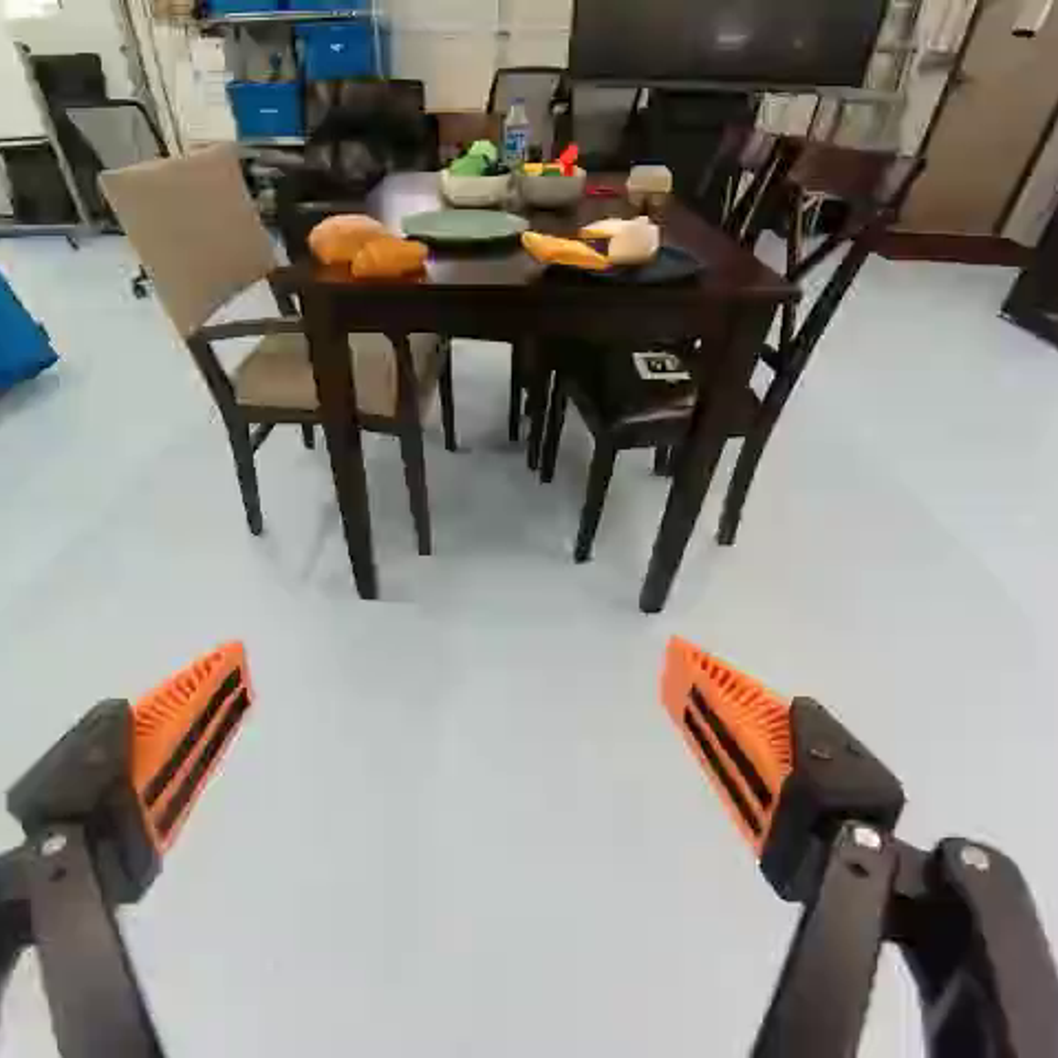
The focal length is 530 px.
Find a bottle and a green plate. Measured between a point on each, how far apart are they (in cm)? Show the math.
Bottle: pixel (516, 122), depth: about 124.3 cm
Green plate: pixel (444, 225), depth: about 103.3 cm
Difference in the image plane: about 41.6 cm
Depth difference = 124.3 - 103.3 = 21.0 cm
Straight-line distance = sqrt(difference in the image plane^2 + depth difference^2) = sqrt(41.6^2 + 21.0^2) = 46.6 cm
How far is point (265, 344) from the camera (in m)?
1.287
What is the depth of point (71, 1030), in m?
0.077
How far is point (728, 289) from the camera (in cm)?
77.6
